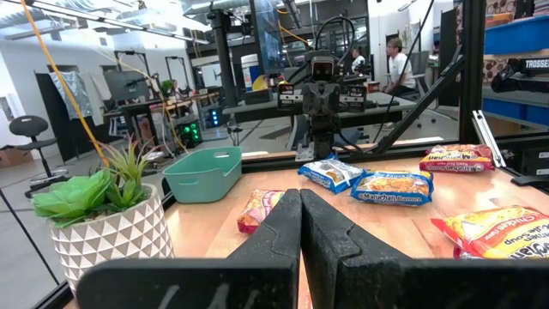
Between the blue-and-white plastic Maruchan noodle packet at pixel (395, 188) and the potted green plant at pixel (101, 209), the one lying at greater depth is the blue-and-white plastic Maruchan noodle packet.
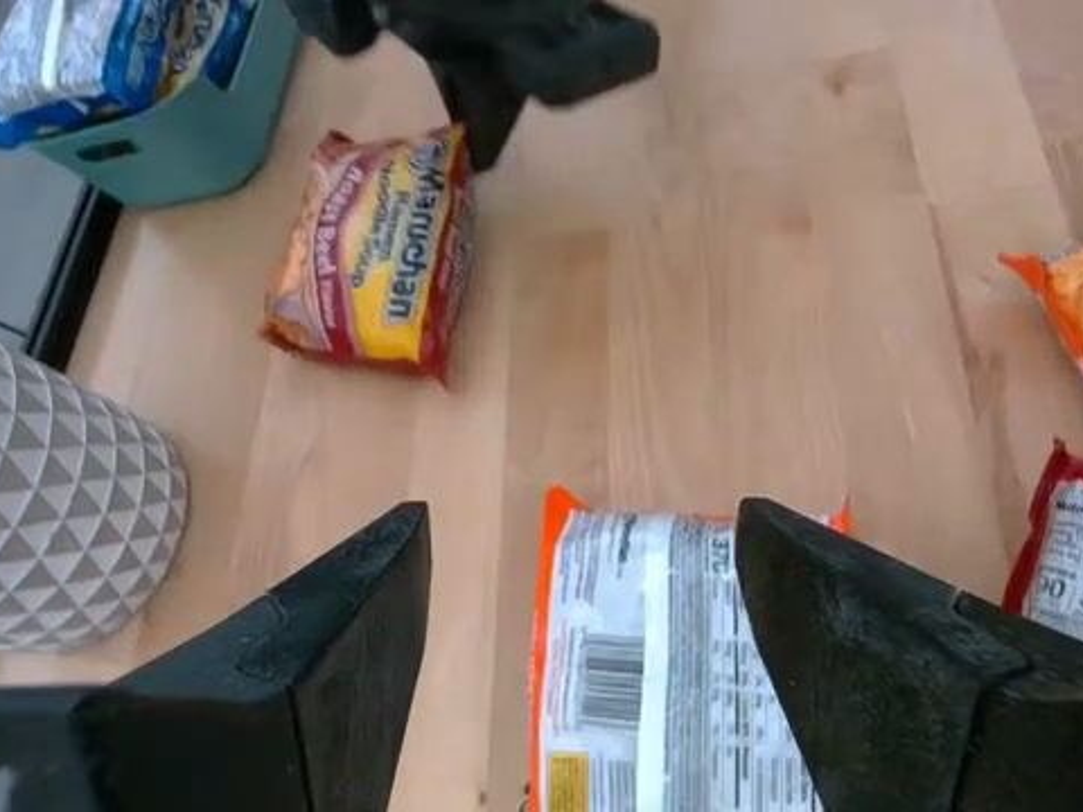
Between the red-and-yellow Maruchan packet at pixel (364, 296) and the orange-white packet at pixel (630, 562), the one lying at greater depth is the red-and-yellow Maruchan packet.
